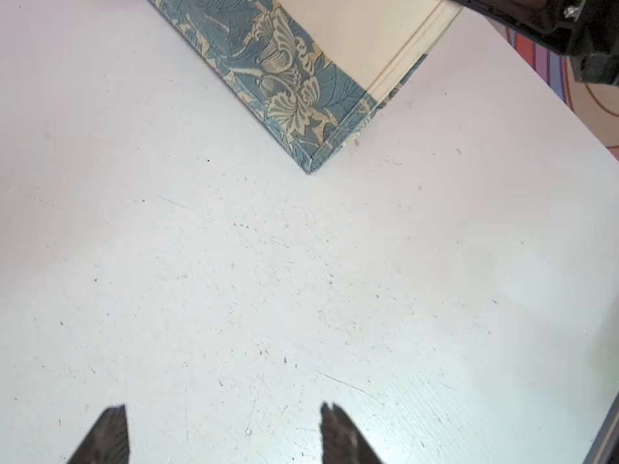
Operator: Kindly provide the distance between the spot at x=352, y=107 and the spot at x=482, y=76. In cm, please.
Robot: 29.5 centimeters
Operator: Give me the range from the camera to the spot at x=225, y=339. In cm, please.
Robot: 33.7 centimeters
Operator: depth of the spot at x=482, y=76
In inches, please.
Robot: 22.9 inches
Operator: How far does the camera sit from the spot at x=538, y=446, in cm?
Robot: 43.1 centimeters
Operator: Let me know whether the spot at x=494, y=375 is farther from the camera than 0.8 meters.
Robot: No
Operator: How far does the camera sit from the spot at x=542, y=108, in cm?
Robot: 60.6 centimeters
